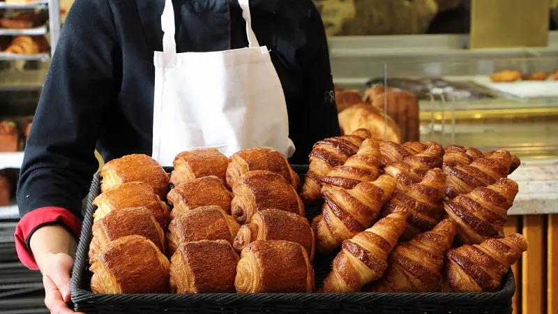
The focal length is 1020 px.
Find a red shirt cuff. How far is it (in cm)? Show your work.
Pixel: (38, 222)
Edge pixels: (15, 248), (69, 211)
Size in the image = sqrt((69 - 15)^2 + (248 - 211)^2) = 65 px
True size ≈ 9.7 cm
Distance from the camera = focal length * true size / size in the image = 1020 * 9.7 / 65 = 152.2 cm
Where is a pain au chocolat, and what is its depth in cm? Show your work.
Pixel: (131, 200)
Edge pixels: (95, 198), (167, 205)
Size in the image = sqrt((167 - 95)^2 + (205 - 198)^2) = 72 px
True size ≈ 9.5 cm
Distance from the camera = focal length * true size / size in the image = 1020 * 9.5 / 72 = 134.6 cm
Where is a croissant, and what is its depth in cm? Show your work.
Pixel: (417, 262)
Edge pixels: (374, 292), (456, 227)
Size in the image = sqrt((456 - 374)^2 + (292 - 227)^2) = 105 px
True size ≈ 12.7 cm
Distance from the camera = focal length * true size / size in the image = 1020 * 12.7 / 105 = 123.4 cm
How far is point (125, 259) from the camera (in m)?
1.214
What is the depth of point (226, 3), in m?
1.772
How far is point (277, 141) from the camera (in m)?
1.833
